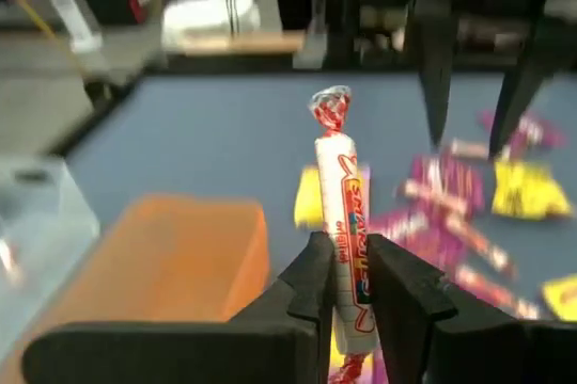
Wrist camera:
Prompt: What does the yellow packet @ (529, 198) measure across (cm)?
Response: I'd say 6.4 cm.

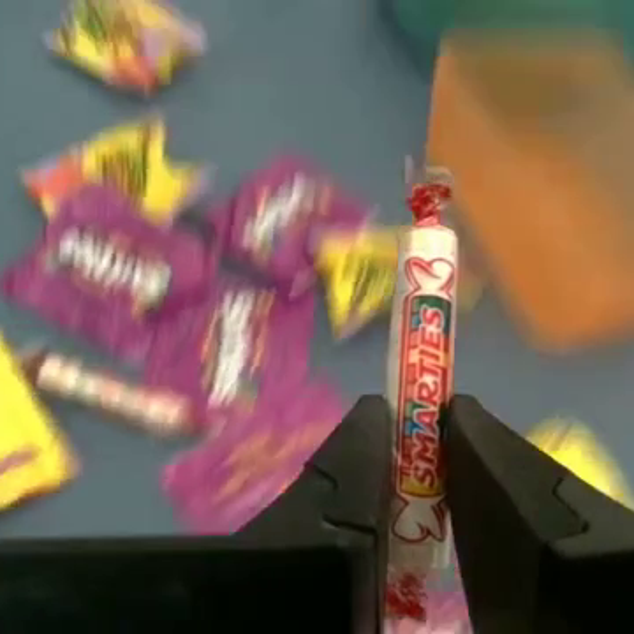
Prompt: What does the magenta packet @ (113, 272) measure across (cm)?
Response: I'd say 7.9 cm.

